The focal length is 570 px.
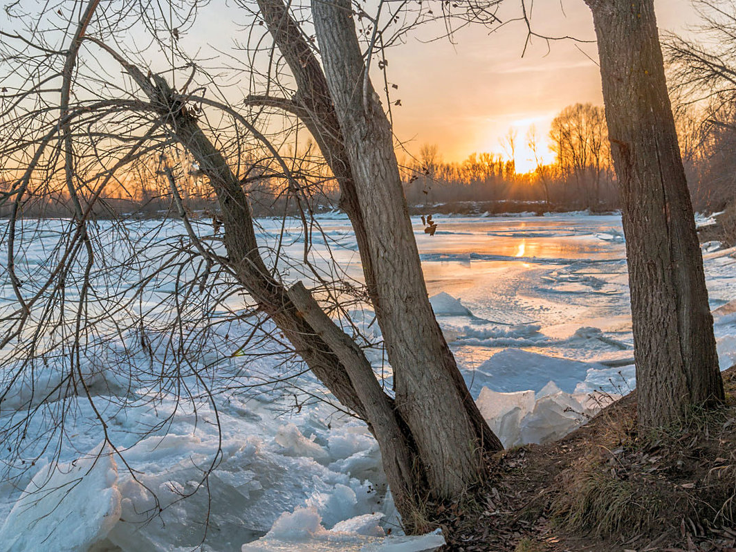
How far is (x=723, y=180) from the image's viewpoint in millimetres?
21693

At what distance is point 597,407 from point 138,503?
431 centimetres

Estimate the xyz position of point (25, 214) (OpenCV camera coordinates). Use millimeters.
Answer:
(-2206, -400, 3668)

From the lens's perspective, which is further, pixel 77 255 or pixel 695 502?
pixel 77 255

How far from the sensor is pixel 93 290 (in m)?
3.58

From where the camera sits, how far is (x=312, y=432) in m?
7.04

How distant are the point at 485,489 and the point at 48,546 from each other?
126 inches

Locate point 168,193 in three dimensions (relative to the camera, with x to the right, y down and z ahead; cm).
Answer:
(-133, -55, 379)

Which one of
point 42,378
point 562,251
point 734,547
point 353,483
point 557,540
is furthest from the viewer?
point 562,251

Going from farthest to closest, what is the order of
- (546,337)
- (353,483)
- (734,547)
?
(546,337) > (353,483) > (734,547)

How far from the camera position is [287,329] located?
446 cm

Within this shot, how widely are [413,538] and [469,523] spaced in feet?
1.54

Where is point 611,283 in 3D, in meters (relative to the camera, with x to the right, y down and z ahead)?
(6.68, 0.20, 15.78)

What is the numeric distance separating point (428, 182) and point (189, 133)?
6.28 feet

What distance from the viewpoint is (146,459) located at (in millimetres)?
5686

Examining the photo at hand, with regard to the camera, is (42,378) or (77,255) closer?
(77,255)

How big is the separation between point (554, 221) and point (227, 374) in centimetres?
4033

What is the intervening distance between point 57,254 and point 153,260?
0.65 meters

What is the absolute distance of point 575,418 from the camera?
17.7ft

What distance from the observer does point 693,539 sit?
2.85m

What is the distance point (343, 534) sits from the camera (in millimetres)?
4077

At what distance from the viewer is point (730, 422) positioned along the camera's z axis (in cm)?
340

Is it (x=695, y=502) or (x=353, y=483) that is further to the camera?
(x=353, y=483)
